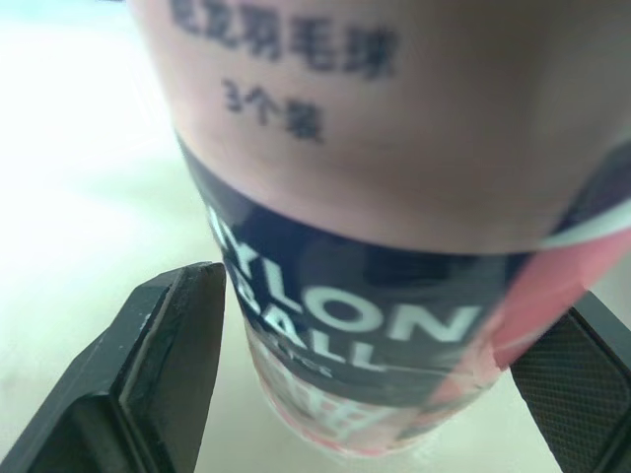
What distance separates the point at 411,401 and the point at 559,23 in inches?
2.33

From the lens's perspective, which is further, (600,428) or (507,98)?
(600,428)

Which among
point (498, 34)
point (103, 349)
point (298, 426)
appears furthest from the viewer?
point (298, 426)

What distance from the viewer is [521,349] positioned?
0.07 m

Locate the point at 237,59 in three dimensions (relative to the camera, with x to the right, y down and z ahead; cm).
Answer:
(-0.9, -2.1, 4.5)

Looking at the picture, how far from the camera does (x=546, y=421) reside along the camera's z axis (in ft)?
0.24

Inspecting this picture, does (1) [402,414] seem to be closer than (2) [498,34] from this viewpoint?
No

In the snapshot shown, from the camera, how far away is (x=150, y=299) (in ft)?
0.22

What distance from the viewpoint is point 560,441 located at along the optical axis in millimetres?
70

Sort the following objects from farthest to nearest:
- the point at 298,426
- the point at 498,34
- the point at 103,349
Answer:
the point at 298,426 → the point at 103,349 → the point at 498,34

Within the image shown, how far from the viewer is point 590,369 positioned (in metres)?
0.06

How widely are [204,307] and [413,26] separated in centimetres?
6.3

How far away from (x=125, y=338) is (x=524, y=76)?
6.4cm

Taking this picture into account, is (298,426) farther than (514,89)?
Yes

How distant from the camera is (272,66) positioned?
43 mm

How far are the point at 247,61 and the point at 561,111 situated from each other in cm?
3.5

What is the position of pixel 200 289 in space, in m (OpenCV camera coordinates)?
(-0.023, 0.010, 0.076)

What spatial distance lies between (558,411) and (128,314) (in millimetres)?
78

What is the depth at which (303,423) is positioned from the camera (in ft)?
0.26

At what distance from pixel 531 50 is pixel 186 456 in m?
0.08

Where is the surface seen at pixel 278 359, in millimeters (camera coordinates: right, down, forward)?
(-7, 22, 70)

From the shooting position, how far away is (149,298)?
2.68 inches

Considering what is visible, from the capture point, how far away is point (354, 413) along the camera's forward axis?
0.232 ft
